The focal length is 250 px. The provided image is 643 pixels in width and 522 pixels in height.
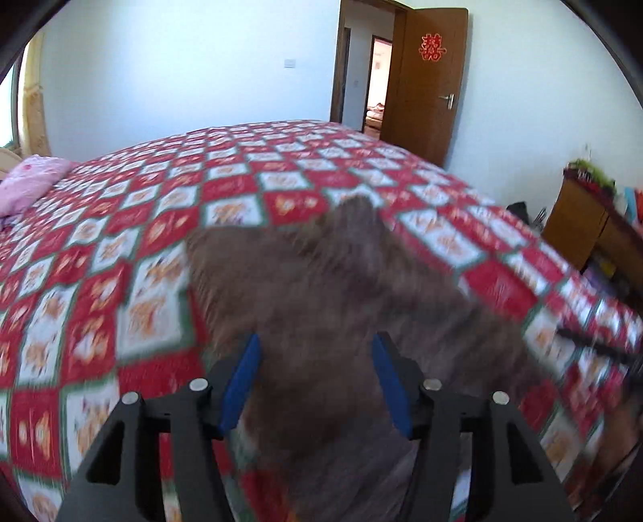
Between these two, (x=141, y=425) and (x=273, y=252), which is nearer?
(x=141, y=425)

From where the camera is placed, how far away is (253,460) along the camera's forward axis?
0.367 feet

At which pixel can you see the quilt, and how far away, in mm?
[169,241], 275 mm

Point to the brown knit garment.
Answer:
(334, 289)

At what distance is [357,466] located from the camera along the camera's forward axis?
0.309 ft

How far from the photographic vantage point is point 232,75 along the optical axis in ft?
4.61

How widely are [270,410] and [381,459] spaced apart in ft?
0.21

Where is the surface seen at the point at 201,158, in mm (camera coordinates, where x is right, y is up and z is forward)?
(-301, 308, 553)

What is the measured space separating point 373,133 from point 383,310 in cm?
419.4

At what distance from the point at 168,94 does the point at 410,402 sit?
219.9 centimetres

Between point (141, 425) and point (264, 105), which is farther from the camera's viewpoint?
point (264, 105)

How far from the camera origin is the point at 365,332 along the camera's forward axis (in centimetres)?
15.0

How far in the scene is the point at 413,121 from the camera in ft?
6.58

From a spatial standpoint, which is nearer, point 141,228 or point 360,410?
point 360,410

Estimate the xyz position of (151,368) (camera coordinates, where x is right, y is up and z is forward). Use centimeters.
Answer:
(-13.0, -7.6, 15.5)

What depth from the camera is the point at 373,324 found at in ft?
0.51

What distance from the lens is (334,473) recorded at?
0.304 feet

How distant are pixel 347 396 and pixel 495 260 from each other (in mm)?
314

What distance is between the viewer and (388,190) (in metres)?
0.43
